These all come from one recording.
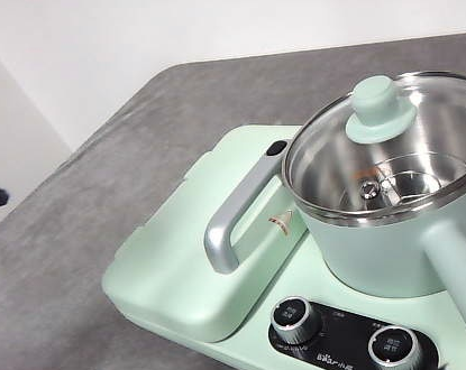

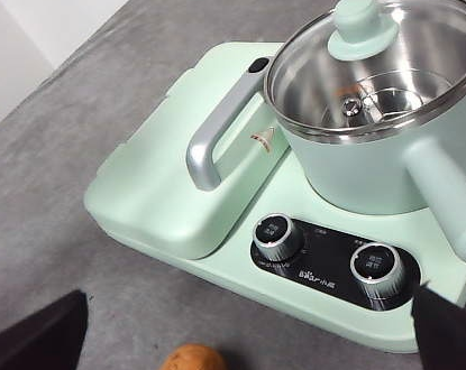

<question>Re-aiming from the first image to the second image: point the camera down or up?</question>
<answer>down</answer>
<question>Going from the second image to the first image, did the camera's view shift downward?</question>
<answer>no</answer>
